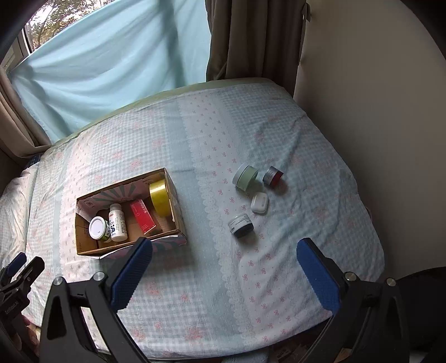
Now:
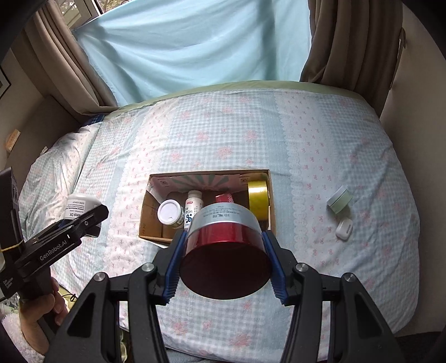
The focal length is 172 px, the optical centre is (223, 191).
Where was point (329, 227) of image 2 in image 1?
[243, 205]
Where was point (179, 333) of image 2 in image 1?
[139, 339]
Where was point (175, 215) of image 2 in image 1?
[102, 229]
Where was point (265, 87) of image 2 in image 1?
[170, 96]
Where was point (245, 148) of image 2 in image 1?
[153, 156]
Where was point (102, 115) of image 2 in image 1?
[39, 155]
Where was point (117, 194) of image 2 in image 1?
[59, 226]
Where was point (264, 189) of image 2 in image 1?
[163, 186]
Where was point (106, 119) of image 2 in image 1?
[42, 158]
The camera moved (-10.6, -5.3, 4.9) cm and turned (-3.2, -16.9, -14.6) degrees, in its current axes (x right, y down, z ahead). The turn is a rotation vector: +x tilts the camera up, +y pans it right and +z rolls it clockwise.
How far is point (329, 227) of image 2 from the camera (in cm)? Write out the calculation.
Same point in image 1: (243, 205)
Lens distortion: too large to triangulate
Depth by eye ≈ 38.9 cm
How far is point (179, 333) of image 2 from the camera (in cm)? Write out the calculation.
Same point in image 1: (139, 339)
Lens distortion: too large to triangulate
Depth by eye ≈ 33.2 cm
